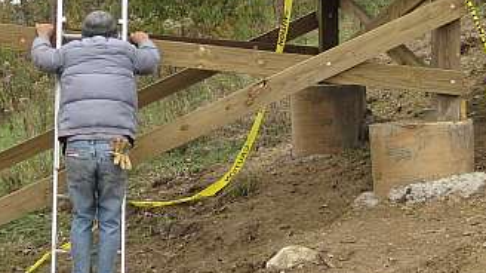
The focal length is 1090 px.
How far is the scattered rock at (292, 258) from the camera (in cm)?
684.0
